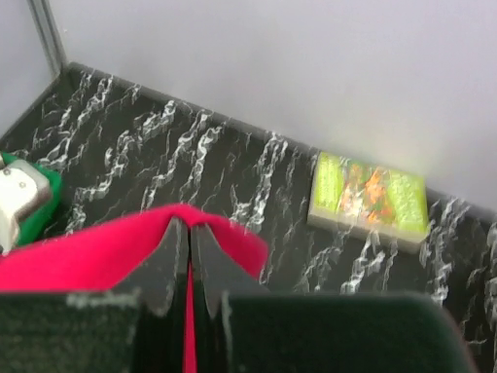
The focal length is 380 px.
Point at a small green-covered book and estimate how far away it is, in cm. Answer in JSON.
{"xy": [366, 198], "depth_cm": 68.8}
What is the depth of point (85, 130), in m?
0.78
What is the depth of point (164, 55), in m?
0.75
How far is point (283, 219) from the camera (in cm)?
68.6
